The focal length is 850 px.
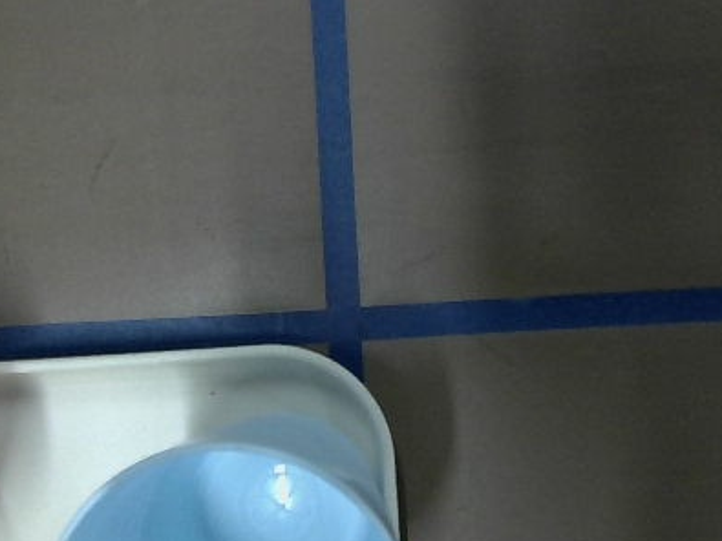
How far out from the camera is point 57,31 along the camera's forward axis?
9.81 inches

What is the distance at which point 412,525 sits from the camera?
0.252 m

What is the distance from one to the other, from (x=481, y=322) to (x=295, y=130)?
0.078 metres

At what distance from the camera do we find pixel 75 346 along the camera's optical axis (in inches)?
9.98

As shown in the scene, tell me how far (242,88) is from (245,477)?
0.374 ft

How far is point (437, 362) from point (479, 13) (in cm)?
10.1

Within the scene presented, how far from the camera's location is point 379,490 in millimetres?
242

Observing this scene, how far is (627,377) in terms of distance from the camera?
9.69 inches

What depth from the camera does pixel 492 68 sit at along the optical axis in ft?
0.802

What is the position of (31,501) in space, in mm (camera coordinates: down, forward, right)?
(70, 254, -99)

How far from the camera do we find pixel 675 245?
0.801ft

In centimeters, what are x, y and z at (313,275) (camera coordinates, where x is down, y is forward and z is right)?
(0.1, 24.9, -1.4)

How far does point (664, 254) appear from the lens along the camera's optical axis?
9.62 inches

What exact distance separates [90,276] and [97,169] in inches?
1.25

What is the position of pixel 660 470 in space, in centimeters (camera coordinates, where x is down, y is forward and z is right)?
(5.9, 24.7, 8.9)

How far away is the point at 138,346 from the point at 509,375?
110 millimetres

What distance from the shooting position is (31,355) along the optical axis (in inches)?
10.01

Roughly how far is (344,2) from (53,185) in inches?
3.93
